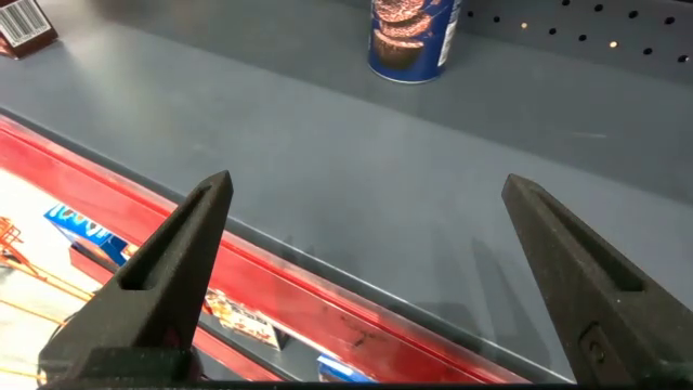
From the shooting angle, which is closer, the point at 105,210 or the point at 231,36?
the point at 105,210

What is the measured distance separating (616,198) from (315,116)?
211 millimetres

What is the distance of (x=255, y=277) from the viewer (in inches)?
7.54

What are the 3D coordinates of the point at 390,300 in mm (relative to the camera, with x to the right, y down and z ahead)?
(24, 56, 185)

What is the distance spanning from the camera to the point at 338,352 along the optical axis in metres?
0.193

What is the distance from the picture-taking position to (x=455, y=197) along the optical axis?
229 mm

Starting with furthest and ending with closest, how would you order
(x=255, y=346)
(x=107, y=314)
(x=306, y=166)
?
1. (x=255, y=346)
2. (x=306, y=166)
3. (x=107, y=314)

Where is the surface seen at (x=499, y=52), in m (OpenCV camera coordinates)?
(0.142, -0.128, 0.323)

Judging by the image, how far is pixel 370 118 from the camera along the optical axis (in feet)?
0.873

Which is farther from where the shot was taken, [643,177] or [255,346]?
[255,346]

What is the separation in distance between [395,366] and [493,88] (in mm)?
229

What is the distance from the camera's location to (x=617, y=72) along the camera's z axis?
309 mm

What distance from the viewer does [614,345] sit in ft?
0.235

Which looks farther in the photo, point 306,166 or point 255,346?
point 255,346

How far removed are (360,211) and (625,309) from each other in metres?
0.155

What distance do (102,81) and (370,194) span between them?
0.731 feet

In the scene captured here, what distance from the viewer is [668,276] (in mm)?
200

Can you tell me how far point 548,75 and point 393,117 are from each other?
0.150 meters

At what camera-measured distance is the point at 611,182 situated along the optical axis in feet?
0.785

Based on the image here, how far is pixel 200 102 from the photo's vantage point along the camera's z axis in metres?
0.260

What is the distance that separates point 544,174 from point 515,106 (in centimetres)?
6.8

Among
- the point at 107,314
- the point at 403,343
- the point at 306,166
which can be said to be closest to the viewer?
the point at 107,314

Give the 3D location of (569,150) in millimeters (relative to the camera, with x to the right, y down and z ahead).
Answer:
(163, -31, 255)
